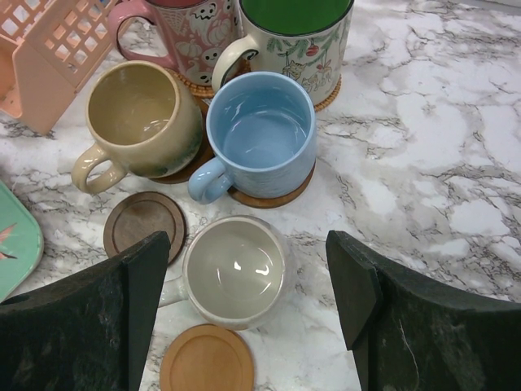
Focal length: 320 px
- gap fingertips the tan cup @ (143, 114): 25 centimetres.
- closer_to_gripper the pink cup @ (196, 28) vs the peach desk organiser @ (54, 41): The pink cup.
